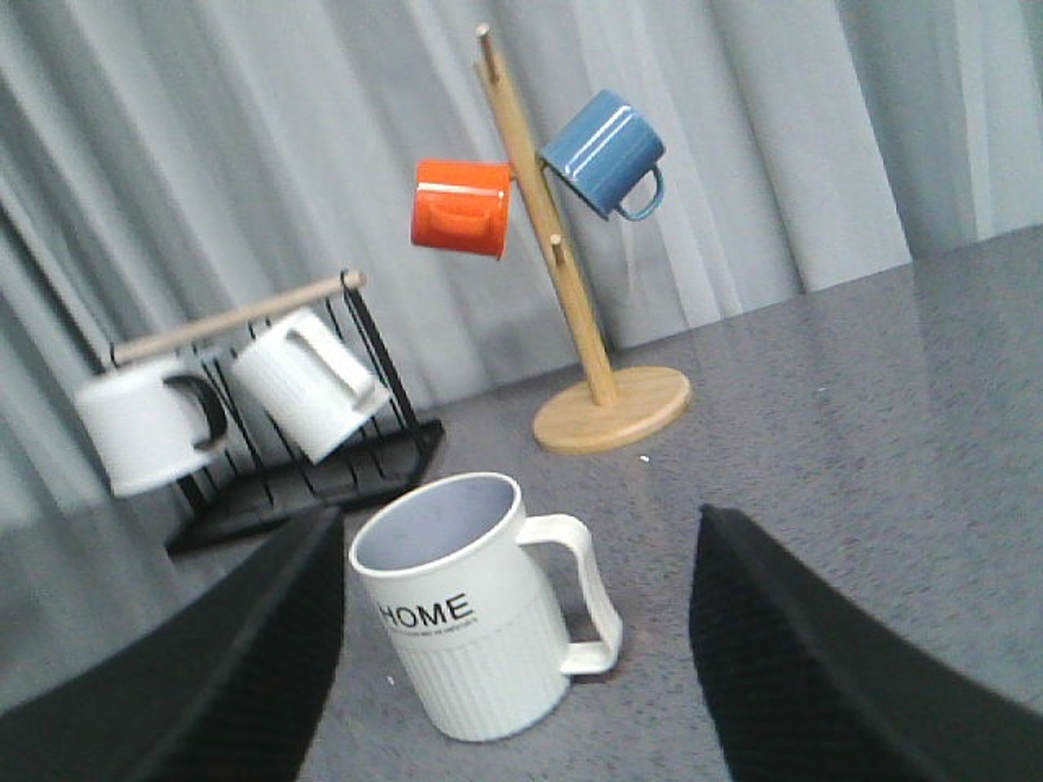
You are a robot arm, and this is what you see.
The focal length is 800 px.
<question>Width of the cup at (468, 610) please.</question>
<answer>~99mm.</answer>
